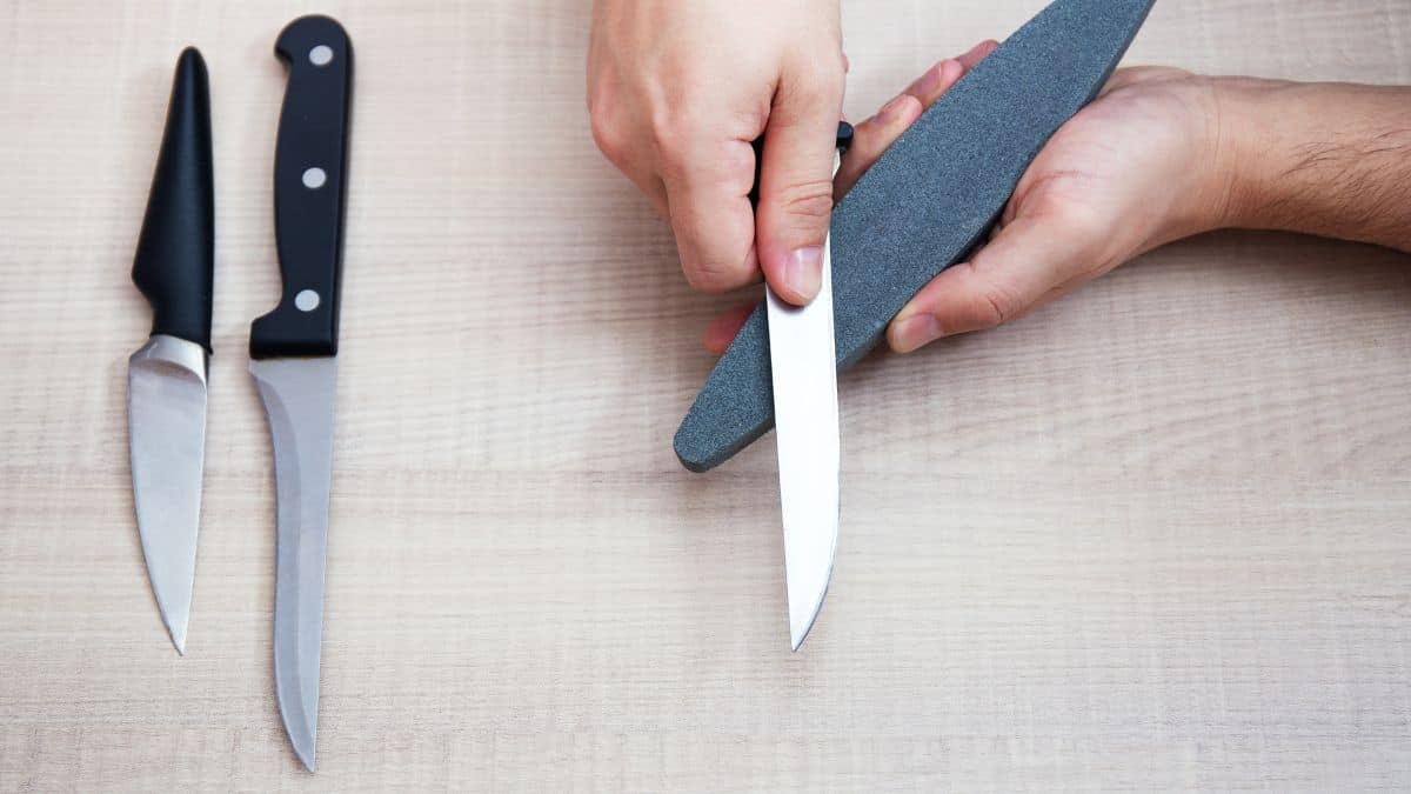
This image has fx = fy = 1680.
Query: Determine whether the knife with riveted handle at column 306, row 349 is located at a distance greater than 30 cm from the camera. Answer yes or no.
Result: yes
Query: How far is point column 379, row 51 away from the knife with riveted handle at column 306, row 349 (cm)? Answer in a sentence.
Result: Measured in 3D, the distance from point column 379, row 51 to the knife with riveted handle at column 306, row 349 is 12.6 cm.
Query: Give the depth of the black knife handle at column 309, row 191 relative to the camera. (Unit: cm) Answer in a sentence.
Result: The depth of the black knife handle at column 309, row 191 is 59.3 cm.
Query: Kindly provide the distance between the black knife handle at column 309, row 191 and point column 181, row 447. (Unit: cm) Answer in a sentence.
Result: The segment joining the black knife handle at column 309, row 191 and point column 181, row 447 has a length of 10.0 cm.
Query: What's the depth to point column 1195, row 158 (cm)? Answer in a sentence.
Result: Judging by eye, point column 1195, row 158 is 58.4 cm from the camera.
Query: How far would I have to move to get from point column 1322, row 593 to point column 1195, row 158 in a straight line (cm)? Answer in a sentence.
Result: In the real scene, point column 1322, row 593 and point column 1195, row 158 are separated by 15.4 cm, point to point.
